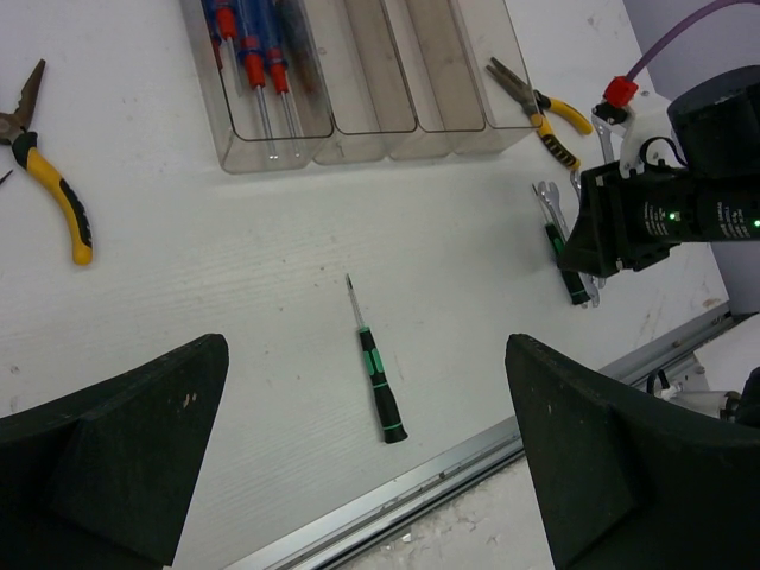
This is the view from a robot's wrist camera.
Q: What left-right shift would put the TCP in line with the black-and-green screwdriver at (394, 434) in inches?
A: 0.6 to the right
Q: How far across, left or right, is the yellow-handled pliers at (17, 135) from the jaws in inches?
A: 9.1 to the left
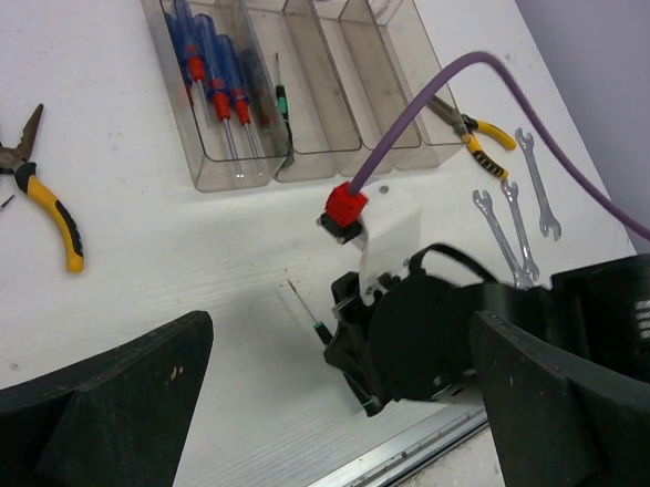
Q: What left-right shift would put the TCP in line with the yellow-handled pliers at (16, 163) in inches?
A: 10.0 to the left
